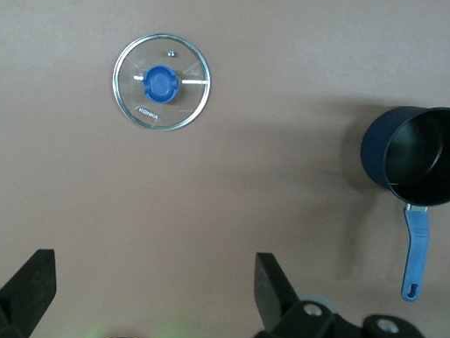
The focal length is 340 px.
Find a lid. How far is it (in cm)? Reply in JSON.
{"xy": [161, 93], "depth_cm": 55.7}
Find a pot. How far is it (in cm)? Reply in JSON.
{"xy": [411, 157], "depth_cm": 63.5}
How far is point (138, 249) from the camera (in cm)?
67.2
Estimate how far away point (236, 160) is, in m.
0.641
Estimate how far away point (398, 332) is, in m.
0.093
